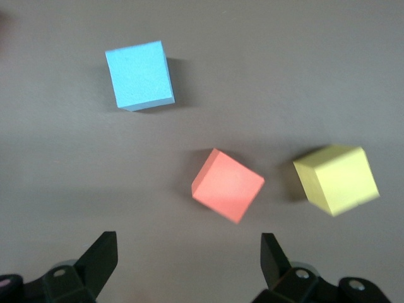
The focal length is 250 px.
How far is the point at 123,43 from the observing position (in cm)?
31.2

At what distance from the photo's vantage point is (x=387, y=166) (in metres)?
0.35

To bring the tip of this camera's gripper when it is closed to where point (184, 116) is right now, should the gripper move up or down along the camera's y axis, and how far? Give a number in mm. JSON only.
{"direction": "up", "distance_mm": 113}

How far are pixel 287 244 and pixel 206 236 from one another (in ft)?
0.40

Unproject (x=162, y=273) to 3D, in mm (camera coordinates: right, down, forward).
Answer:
(-59, 172, 350)

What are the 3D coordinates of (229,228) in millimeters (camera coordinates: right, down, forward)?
(36, 106, 349)

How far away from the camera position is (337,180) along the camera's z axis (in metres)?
0.29

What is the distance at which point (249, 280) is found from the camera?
360 mm

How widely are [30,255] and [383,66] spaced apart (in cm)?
55.2

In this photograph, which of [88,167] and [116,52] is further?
[88,167]

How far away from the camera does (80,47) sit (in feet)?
1.01

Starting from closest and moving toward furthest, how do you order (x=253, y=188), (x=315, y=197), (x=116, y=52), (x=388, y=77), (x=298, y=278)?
(x=298, y=278), (x=116, y=52), (x=253, y=188), (x=315, y=197), (x=388, y=77)

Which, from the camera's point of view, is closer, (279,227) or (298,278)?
(298,278)

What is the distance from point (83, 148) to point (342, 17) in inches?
15.22

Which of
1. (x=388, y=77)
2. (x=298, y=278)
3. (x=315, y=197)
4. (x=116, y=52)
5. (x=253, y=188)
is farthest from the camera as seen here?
(x=388, y=77)

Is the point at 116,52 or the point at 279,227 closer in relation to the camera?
the point at 116,52

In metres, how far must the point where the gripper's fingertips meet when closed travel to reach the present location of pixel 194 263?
0.21

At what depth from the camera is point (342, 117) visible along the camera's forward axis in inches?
13.36

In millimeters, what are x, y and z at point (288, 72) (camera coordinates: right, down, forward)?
(114, -110, 327)

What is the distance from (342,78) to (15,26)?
1.412ft

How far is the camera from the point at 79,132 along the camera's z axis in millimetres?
321

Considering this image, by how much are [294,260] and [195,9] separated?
377 millimetres

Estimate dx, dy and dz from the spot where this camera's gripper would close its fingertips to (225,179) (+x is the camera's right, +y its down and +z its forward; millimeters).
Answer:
(35, -33, 117)

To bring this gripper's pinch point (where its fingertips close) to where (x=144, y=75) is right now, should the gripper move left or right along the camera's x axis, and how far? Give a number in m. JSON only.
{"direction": "left", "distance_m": 0.053}

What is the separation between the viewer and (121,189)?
0.33 metres

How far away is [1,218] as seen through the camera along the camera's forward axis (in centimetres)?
32.8

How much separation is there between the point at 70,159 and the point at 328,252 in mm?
390
